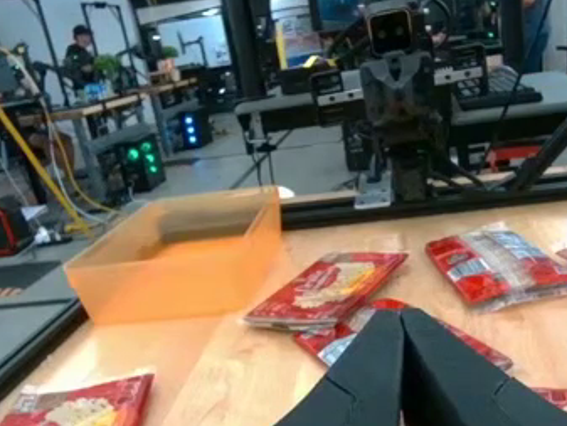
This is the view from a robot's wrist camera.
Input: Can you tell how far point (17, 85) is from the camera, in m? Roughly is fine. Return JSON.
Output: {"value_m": 4.35}
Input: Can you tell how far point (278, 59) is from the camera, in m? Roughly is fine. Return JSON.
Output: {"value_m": 1.29}
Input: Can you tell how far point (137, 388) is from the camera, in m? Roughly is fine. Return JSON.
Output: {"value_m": 0.44}
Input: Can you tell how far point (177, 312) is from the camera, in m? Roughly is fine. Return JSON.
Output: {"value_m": 0.57}
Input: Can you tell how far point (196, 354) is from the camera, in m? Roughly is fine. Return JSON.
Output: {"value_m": 0.49}
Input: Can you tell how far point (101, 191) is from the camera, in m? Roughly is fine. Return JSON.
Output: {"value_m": 4.56}
